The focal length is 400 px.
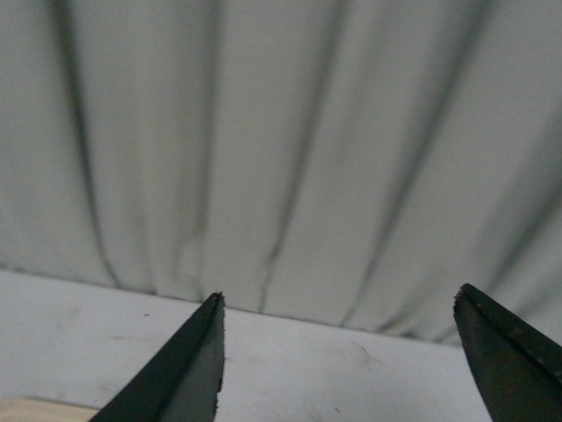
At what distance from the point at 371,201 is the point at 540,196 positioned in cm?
14.7

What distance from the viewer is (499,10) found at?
0.827 feet

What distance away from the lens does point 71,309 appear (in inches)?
18.46

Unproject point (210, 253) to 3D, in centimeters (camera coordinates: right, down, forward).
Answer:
(-7.3, 4.4, 41.7)

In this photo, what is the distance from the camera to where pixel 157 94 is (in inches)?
11.95

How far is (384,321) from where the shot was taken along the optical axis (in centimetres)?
45.8

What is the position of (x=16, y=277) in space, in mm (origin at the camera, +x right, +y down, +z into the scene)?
(-323, 81, 495)

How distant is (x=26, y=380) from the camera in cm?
39.3

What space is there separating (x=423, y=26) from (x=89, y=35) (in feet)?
0.81

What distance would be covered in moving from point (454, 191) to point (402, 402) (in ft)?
0.81

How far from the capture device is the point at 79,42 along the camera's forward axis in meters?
0.31

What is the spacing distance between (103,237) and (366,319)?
0.31 m

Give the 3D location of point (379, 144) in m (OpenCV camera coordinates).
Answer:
(0.080, -0.053, 0.322)

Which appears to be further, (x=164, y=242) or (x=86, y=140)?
(x=164, y=242)

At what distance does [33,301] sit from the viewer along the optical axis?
1.541 feet

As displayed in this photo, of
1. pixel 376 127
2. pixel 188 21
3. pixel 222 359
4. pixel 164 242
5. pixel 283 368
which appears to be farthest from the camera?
pixel 283 368

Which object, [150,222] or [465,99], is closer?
[465,99]

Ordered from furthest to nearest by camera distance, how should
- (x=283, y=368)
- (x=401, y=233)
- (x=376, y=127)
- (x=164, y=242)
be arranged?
(x=283, y=368) → (x=164, y=242) → (x=401, y=233) → (x=376, y=127)

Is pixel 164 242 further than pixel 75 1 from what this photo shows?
Yes

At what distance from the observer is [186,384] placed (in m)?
0.07

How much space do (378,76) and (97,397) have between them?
0.38 m

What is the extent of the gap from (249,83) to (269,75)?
16mm

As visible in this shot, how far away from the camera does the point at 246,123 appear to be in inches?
12.35
